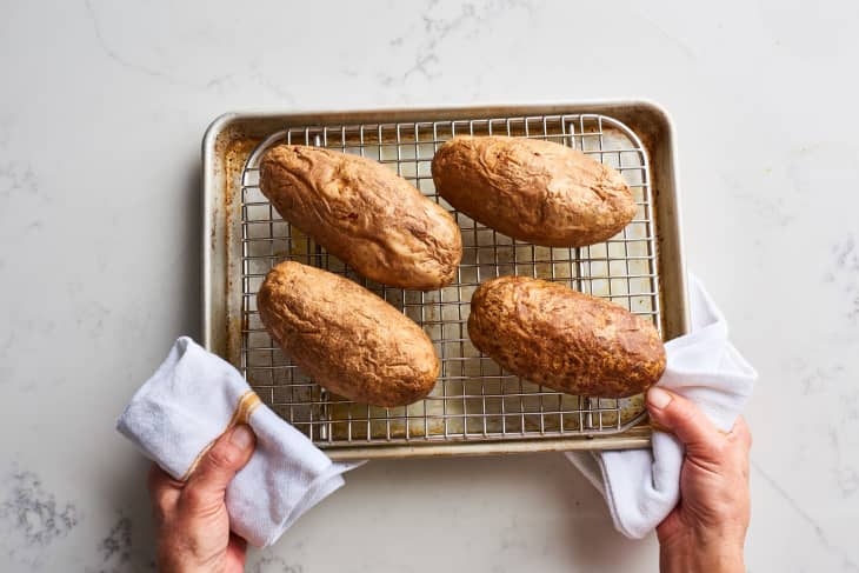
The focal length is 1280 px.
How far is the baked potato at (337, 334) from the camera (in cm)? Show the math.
Edge pixels: (262, 282), (429, 394)
Real size ≈ 12.5 cm
Size in pixels = sqrt((429 - 262)^2 + (394 - 282)^2) = 201 px
Distance = focal length * real size / size in pixels = 1280 * 12.5 / 201 = 79.6 cm
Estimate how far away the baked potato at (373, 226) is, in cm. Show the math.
Edge pixels: (266, 151), (451, 282)
Real size ≈ 14.4 cm
Size in pixels = sqrt((451 - 266)^2 + (282 - 151)^2) = 227 px
Distance = focal length * real size / size in pixels = 1280 * 14.4 / 227 = 81.2 cm
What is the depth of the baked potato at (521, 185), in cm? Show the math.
Edge pixels: (431, 164), (635, 216)
Real size ≈ 13.3 cm
Size in pixels = sqrt((635 - 431)^2 + (216 - 164)^2) = 211 px
Distance = focal length * real size / size in pixels = 1280 * 13.3 / 211 = 80.7 cm
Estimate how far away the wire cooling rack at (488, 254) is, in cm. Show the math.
Edge pixels: (236, 286), (660, 286)
Real size ≈ 28.5 cm
Size in pixels = 660 - 236 = 424 px
Distance = focal length * real size / size in pixels = 1280 * 28.5 / 424 = 86.0 cm
